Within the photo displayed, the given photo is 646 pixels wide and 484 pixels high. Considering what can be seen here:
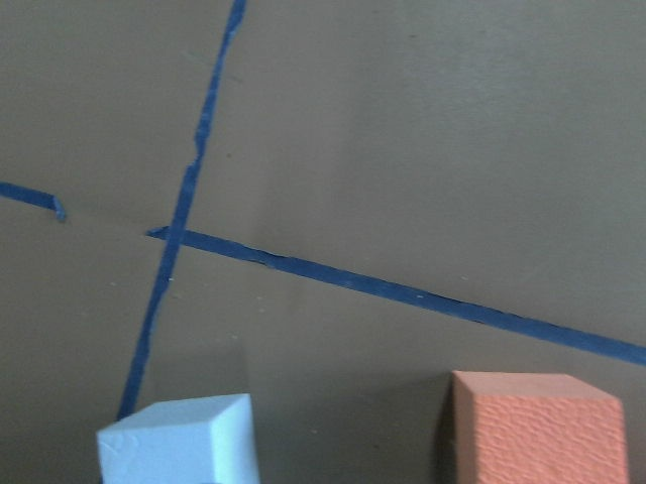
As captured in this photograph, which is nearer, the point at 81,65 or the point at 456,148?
the point at 456,148

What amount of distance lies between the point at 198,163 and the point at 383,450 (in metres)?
0.206

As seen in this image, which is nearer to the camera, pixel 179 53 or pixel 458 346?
pixel 458 346

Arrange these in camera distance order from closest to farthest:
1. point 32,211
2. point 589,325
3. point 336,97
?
point 589,325 < point 336,97 < point 32,211

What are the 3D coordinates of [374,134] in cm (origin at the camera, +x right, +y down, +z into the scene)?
(3.1, -6.5, 28.5)

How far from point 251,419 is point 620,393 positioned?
20.6cm

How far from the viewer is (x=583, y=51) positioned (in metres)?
0.272

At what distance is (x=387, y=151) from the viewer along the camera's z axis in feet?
0.927

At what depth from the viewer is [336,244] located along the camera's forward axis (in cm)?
28.1

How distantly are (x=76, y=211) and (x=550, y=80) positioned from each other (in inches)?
12.12

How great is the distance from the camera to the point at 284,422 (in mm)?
275

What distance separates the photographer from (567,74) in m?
0.272

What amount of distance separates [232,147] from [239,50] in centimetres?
6.5

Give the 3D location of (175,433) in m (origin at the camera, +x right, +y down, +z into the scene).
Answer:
(-0.068, 0.087, 0.212)

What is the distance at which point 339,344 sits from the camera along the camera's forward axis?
0.275 m

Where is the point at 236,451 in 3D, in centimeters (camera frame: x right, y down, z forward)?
(-4.5, 10.9, 24.1)

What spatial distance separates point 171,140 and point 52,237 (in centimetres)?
10.2

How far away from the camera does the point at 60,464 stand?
0.958ft

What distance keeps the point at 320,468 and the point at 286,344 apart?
0.240 feet

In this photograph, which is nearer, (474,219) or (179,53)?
(474,219)

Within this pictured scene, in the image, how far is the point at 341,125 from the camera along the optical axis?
0.288 meters

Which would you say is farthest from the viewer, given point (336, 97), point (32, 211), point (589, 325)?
point (32, 211)

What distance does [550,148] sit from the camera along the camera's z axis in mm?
269
